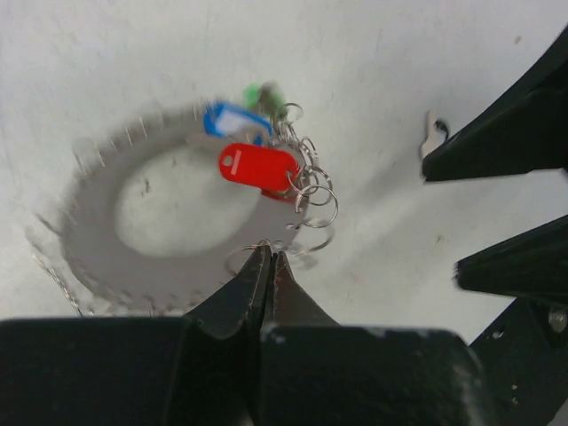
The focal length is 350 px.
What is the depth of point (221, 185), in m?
0.246
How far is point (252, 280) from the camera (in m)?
0.104
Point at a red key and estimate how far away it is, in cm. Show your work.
Position in the image: (263, 168)
Edge pixels: (219, 159), (294, 174)
Size in the image = √((294 - 219)² + (174 - 159)²) = 76 px
Actual size ≈ 4.3 cm
Depth = focal length × actual size / size in the image = 350 × 4.3 / 76 = 19.8 cm
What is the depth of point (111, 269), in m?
0.213
